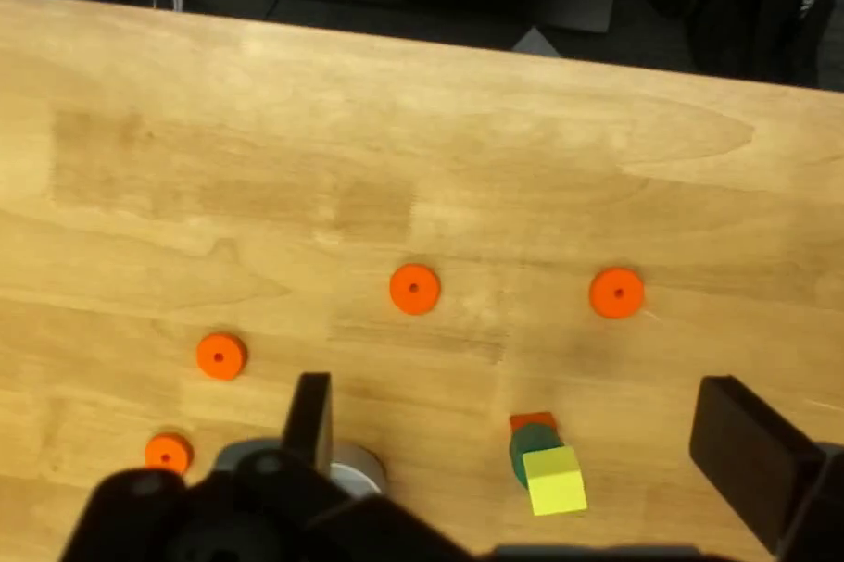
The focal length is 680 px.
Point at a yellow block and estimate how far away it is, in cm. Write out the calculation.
Position in the image: (552, 465)
Opposite edges: (548, 449), (561, 512)
Size in pixels = sqrt((561 - 548)**2 + (512 - 449)**2) = 64 px
Physical size ~ 4.0 cm
Depth = focal length * physical size / size in pixels = 680 * 4.0 / 64 = 42.5 cm
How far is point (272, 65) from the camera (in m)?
0.478
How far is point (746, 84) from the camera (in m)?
0.463
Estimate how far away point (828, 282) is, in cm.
48.9
